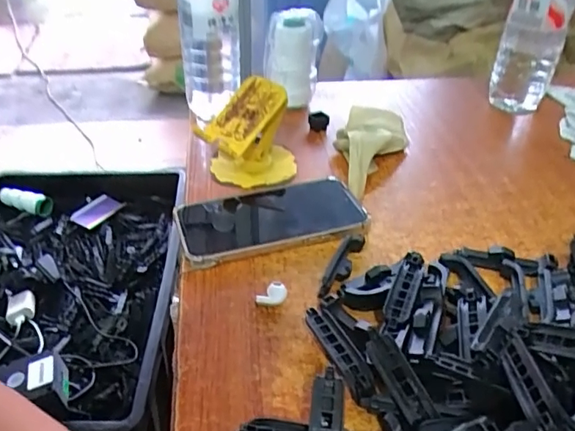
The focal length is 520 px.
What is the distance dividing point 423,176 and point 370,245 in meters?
0.14

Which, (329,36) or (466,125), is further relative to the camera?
(329,36)

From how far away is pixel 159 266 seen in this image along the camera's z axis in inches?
36.07

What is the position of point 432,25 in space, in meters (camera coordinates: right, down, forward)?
(0.287, -0.379, 1.049)

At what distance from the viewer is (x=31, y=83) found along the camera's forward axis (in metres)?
2.24

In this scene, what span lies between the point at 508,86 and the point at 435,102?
0.317 ft

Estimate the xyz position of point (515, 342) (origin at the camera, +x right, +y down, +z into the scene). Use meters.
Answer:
(0.137, 0.076, 0.320)

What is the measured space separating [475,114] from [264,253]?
1.365ft

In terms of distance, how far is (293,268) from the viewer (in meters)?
0.43

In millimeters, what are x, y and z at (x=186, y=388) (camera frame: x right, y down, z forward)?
(-66, 113, 335)

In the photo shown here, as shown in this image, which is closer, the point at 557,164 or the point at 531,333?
the point at 531,333

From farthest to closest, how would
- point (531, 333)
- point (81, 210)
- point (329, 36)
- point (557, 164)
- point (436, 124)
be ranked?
point (329, 36) → point (81, 210) → point (436, 124) → point (557, 164) → point (531, 333)

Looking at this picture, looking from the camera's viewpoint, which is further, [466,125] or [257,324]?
[466,125]

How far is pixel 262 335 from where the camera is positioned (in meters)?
0.38

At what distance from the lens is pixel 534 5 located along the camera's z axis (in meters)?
0.64

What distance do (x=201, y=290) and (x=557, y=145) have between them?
454 mm

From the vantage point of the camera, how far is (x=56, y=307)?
0.84 metres

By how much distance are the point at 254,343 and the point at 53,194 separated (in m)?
0.86

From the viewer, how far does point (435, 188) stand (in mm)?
544

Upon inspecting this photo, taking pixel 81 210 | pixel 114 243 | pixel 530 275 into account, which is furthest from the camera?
pixel 81 210

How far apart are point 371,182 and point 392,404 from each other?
10.69 inches

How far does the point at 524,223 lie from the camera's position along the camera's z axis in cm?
50.3

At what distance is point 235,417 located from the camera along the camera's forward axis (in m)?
0.32
